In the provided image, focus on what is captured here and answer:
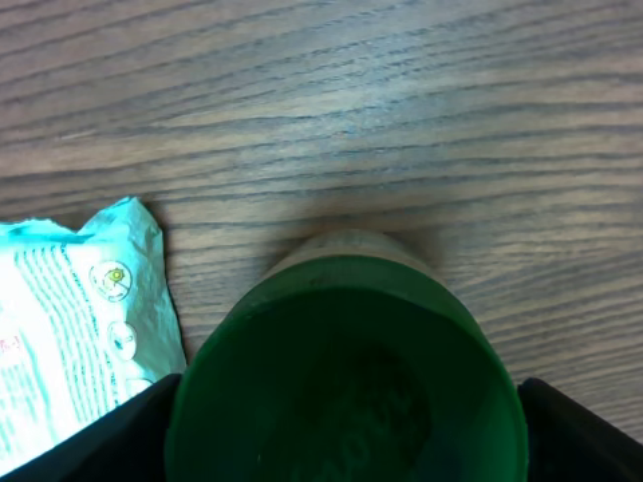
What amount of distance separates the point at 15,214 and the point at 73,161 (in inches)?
1.17

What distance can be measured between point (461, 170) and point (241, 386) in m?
0.11

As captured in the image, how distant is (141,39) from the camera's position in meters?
0.15

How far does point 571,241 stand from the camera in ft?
0.49

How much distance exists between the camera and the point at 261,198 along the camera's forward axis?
157 millimetres

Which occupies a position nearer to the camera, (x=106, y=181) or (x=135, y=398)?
(x=135, y=398)

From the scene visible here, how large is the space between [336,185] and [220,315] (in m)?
0.06

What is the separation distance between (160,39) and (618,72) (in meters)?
0.16

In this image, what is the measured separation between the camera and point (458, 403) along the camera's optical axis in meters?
0.07

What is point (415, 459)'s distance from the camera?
72mm

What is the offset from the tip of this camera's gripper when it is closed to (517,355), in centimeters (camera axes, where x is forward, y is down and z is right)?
(6.1, 0.8, 6.5)

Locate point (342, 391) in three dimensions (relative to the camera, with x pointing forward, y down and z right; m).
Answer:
(0.072, 0.025, 0.004)

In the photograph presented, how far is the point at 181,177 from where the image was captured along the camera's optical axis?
159mm

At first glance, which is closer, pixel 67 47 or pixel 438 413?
pixel 438 413

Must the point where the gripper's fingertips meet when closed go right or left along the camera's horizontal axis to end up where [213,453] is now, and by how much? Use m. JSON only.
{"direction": "left", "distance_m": 0.026}

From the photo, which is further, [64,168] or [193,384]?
[64,168]

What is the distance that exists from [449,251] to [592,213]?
53mm

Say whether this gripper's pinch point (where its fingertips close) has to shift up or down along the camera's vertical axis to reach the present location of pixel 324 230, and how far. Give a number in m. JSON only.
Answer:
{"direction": "up", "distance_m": 0.038}

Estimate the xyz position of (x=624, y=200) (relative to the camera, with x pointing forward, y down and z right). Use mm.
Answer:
(145, -15, 108)

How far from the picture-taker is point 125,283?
137 millimetres

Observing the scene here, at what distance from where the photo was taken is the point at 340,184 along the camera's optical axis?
0.505 ft

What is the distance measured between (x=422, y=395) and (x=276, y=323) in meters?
0.03

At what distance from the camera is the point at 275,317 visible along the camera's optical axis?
0.07 metres

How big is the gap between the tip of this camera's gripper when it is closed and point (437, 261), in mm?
74

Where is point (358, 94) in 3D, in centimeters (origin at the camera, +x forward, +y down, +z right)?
(14.9, -5.1, 1.3)
